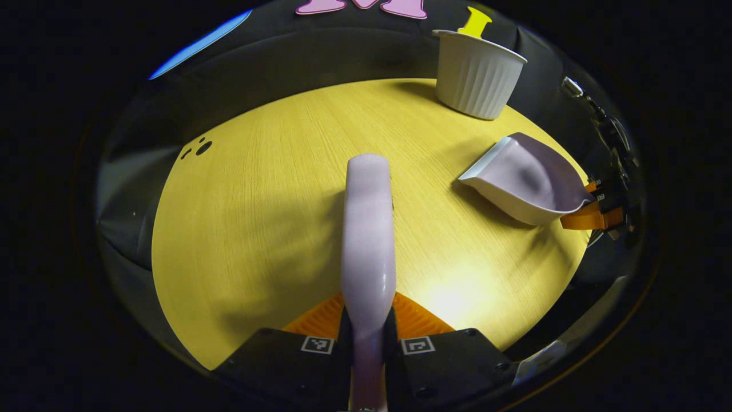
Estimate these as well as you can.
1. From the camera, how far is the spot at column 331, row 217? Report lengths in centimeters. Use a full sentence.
The range from the camera to the spot at column 331, row 217 is 20.0 cm.
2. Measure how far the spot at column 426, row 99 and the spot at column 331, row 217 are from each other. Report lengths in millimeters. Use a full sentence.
The straight-line distance between the spot at column 426, row 99 and the spot at column 331, row 217 is 388 mm.
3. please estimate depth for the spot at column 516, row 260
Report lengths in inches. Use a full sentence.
The spot at column 516, row 260 is at a depth of 6.4 in.
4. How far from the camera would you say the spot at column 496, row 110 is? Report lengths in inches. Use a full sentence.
From the lens, the spot at column 496, row 110 is about 10.8 in away.
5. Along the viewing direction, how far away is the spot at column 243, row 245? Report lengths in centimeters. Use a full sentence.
In this image, the depth of the spot at column 243, row 245 is roughly 18.2 cm.
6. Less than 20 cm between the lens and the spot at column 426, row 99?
Nope
